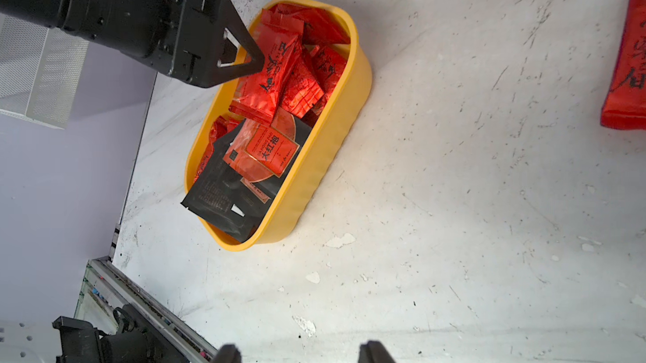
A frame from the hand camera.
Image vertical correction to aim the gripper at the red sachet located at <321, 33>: up
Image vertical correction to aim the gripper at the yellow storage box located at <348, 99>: up
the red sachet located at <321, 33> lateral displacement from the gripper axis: right 2.3 centimeters
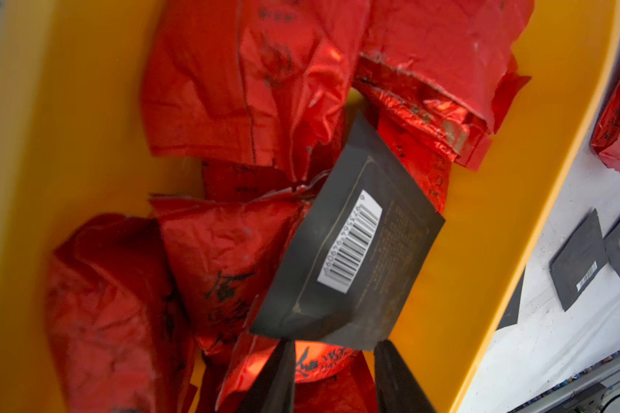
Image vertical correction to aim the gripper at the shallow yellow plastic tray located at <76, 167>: up
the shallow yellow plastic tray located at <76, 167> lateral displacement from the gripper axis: left 5.9 centimeters
